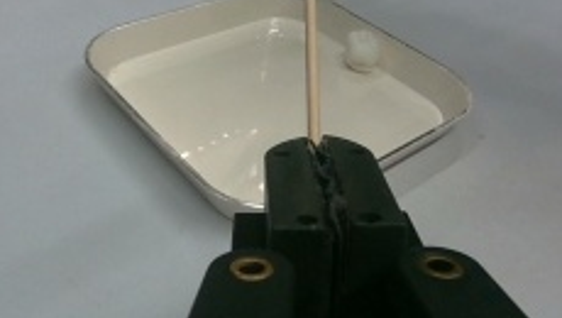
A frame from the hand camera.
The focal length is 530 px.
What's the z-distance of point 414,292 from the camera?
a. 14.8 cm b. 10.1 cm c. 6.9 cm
c.
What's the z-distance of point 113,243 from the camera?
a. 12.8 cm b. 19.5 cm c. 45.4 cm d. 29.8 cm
b.
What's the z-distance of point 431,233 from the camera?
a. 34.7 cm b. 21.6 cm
b.
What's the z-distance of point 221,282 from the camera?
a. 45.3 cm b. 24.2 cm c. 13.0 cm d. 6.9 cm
d.
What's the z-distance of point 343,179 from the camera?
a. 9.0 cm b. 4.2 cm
a.
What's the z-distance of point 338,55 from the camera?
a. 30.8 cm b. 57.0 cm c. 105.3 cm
a.
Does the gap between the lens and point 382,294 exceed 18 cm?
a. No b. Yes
a.
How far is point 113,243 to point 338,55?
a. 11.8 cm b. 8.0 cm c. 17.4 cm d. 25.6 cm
c.
